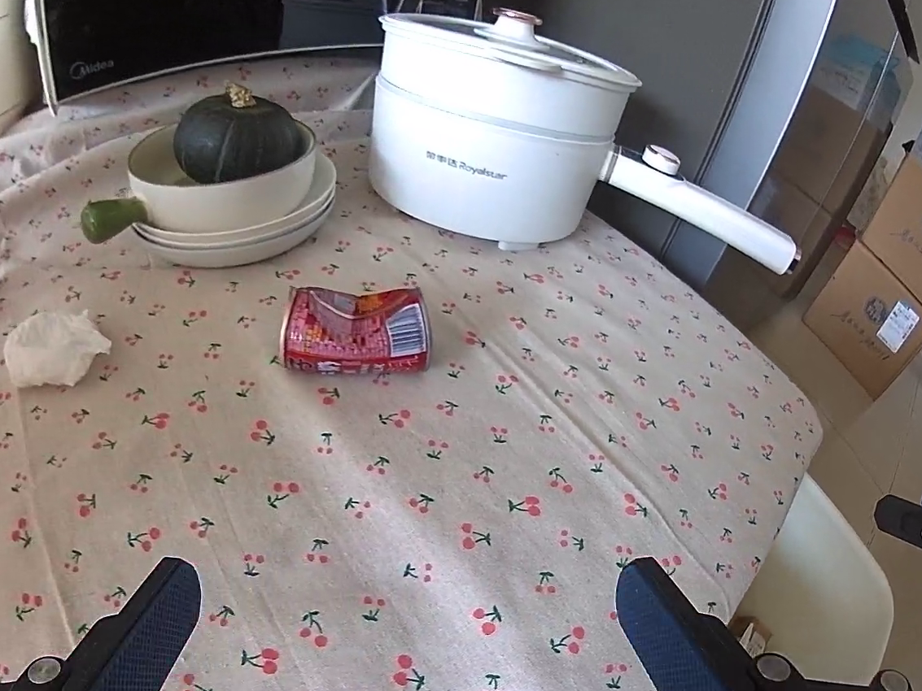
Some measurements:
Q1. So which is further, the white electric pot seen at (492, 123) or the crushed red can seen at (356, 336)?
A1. The white electric pot is further.

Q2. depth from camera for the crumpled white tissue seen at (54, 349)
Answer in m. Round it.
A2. Close to 0.25 m.

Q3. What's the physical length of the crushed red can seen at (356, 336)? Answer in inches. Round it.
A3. 3 in, roughly.

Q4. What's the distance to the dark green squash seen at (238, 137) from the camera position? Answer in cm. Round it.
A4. The camera is 30 cm from the dark green squash seen at (238, 137).

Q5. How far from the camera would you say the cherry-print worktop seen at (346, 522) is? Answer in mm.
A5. 246 mm.

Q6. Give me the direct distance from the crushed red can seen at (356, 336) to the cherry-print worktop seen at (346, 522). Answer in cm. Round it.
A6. About 10 cm, straight-line.

